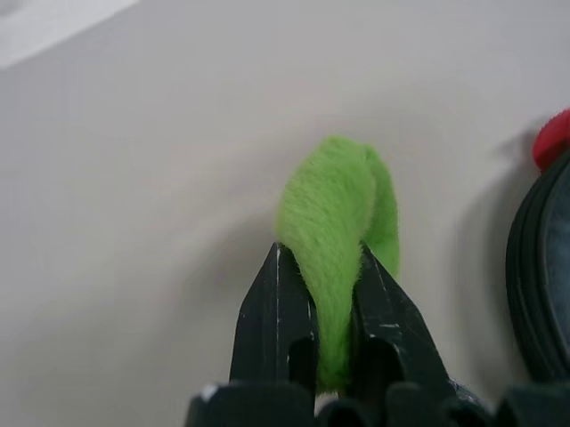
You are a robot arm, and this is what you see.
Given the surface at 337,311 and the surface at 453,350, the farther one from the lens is the surface at 453,350.
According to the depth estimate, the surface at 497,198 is 14.5 centimetres from the camera.
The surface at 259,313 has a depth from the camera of 6.5 centimetres.
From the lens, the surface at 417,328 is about 6.3 centimetres away.
